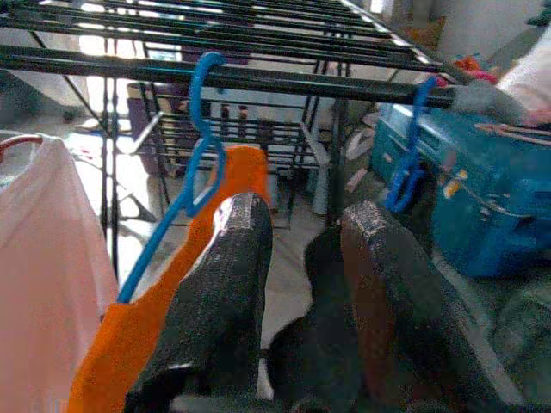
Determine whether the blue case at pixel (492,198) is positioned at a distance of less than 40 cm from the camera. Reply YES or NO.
NO.
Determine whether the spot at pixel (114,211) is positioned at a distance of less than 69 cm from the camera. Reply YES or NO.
NO.
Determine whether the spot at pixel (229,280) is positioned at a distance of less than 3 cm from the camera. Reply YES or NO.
NO.
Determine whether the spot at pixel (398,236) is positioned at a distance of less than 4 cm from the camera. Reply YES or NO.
NO.
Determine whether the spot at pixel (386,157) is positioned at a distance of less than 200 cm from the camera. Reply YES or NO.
YES.
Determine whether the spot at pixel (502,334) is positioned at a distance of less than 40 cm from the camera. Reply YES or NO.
NO.
